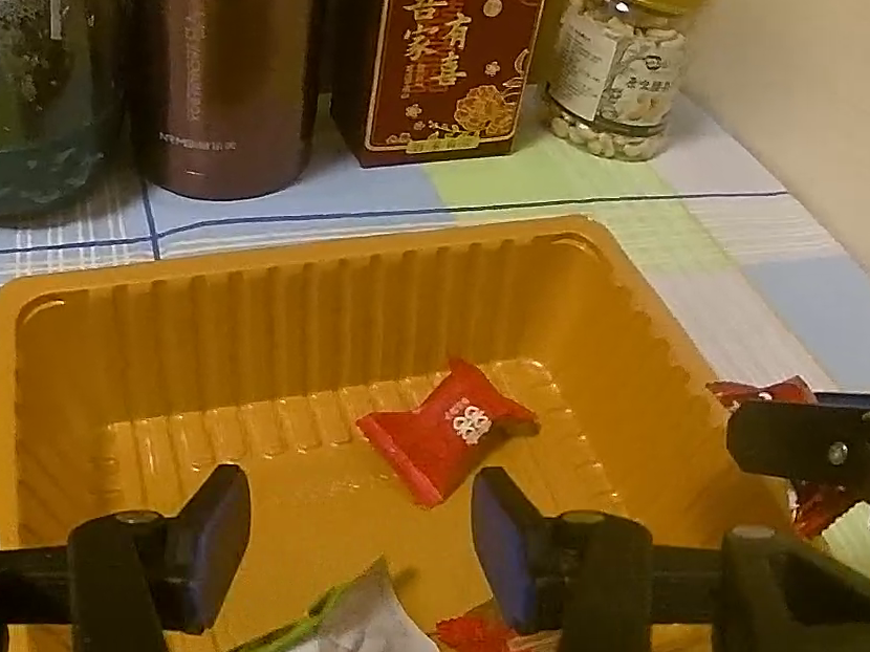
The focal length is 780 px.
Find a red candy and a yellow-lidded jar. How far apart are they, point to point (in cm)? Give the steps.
Red candy: pixel (434, 444), depth ≈ 31.0 cm
Yellow-lidded jar: pixel (621, 62), depth ≈ 47.9 cm
Gap across the image ≈ 25.4 cm
Depth gap = 47.9 − 31.0 = 16.9 cm
Distance = √(gap across the image² + depth gap²) = √(25.4² + 16.9²) = 30.5 cm
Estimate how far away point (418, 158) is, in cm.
48.5
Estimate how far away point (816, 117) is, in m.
0.506
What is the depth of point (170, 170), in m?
0.429
